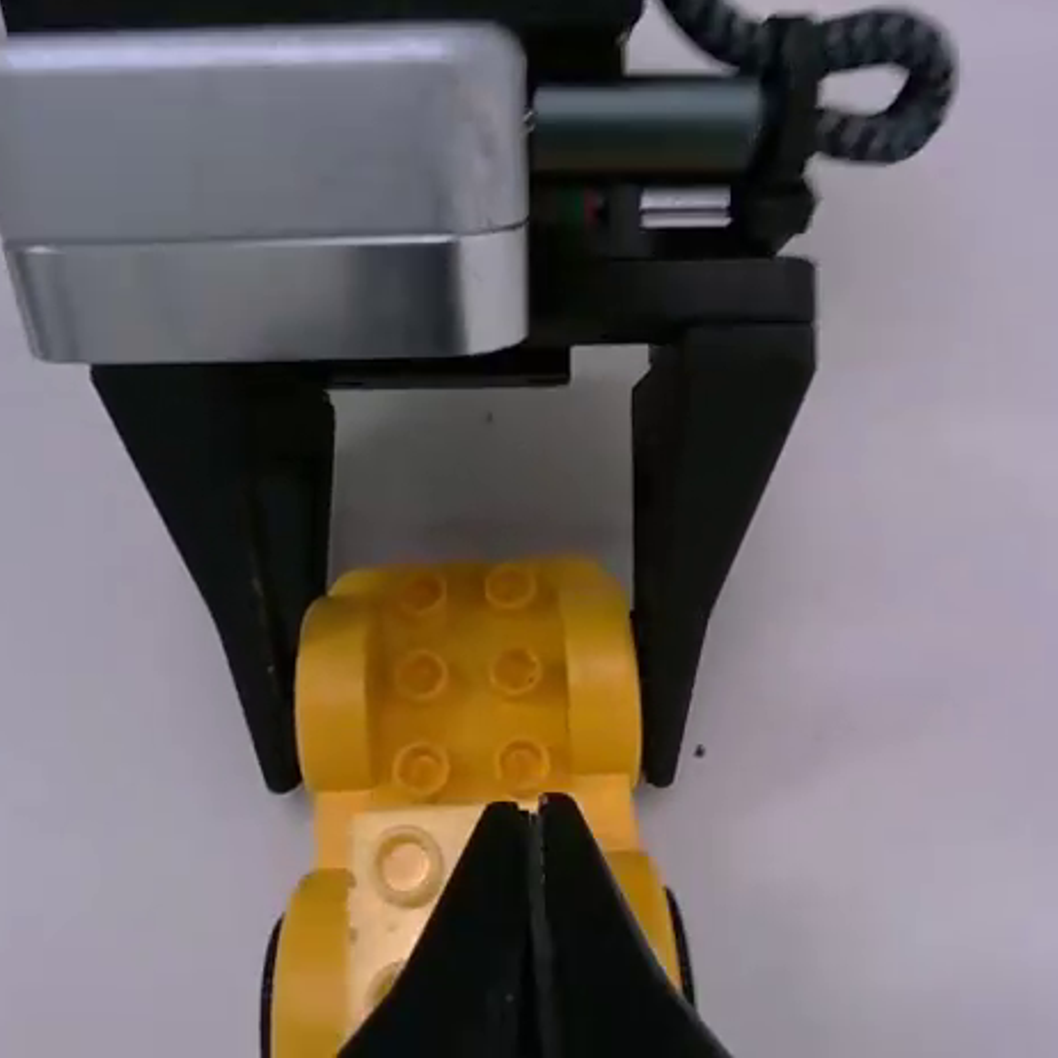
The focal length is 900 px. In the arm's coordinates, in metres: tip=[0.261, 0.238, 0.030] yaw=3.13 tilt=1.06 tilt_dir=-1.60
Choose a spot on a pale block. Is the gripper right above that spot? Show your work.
Pale block: at (404, 850)
Going straight down, the gripper lands at: (515, 959)
Gap right in the image ≈ -0.018 m
Gap up in the image ≈ 0.012 m
Image right, in the arm's axes = (cos(yaw), sin(yaw)) = (cos(3.13), sin(3.13)) = (-1.000, 0.012)
Image up, in the arm's axes = (-sin(yaw), cos(yaw)) = (-0.012, -1.000)
Move = gap right × image right + gap up × image up = -0.018 × (-1.000, 0.012) + 0.012 × (-0.012, -1.000) = (0.018, -0.012) m
New position = tip + move = (0.261, 0.238) + (0.018, -0.012) = (0.279, 0.226) m
Distance to move = √(0.018² + (-0.012)²) = 0.022 m
Lined up (within 0.02 m)? 0.022 ≥ 0.02, so no
